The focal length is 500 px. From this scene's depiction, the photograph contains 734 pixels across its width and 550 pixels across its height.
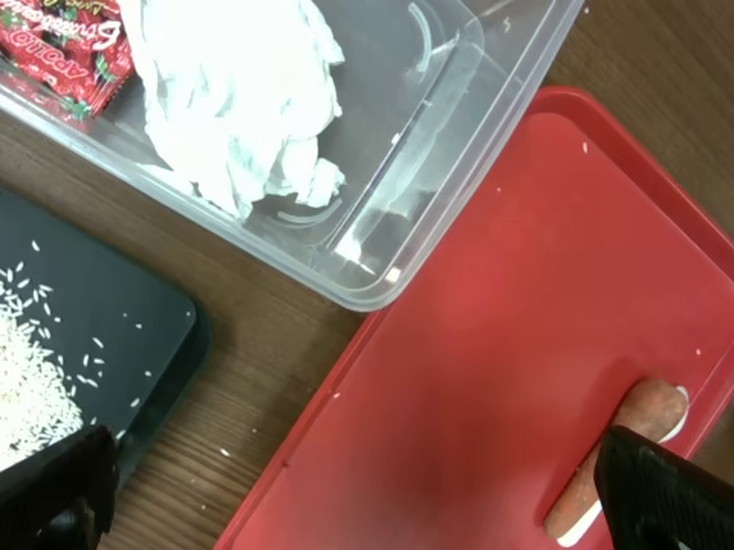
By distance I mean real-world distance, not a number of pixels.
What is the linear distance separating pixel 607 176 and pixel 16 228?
0.367 metres

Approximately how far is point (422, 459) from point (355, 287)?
0.629 feet

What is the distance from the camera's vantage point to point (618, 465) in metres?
0.088

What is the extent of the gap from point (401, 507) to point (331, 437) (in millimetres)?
78

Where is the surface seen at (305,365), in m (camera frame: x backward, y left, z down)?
(-0.312, 0.039, 0.057)

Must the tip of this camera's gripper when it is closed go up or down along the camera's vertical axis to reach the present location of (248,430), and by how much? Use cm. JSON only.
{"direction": "down", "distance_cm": 6.3}

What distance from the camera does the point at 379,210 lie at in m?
0.302

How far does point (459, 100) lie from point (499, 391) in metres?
0.200

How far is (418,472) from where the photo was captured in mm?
346

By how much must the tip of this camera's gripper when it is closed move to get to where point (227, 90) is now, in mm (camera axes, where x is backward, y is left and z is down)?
(-133, 62, -119)

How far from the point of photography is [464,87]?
0.986ft

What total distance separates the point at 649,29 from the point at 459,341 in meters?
0.252

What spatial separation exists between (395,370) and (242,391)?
0.324 ft

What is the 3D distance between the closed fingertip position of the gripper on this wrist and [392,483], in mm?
271

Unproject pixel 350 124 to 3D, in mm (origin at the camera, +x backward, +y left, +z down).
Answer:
(-289, 9, -88)

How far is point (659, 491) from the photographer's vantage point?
0.076 meters

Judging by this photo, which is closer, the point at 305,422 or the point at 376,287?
the point at 376,287

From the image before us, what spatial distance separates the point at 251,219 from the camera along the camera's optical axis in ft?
0.926

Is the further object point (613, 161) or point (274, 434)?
point (613, 161)

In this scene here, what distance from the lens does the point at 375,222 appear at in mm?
302

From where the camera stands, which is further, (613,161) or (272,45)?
(613,161)

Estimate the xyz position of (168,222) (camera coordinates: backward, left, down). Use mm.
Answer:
(-276, 111, -29)

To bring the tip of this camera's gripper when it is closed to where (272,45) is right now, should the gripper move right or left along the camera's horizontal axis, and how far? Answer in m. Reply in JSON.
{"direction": "left", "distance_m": 0.042}

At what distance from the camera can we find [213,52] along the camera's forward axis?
234 millimetres

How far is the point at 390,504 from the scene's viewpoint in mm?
344

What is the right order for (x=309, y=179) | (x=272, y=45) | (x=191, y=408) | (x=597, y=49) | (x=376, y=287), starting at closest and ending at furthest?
(x=376, y=287) → (x=272, y=45) → (x=309, y=179) → (x=191, y=408) → (x=597, y=49)

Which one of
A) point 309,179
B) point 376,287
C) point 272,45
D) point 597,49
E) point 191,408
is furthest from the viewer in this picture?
point 597,49
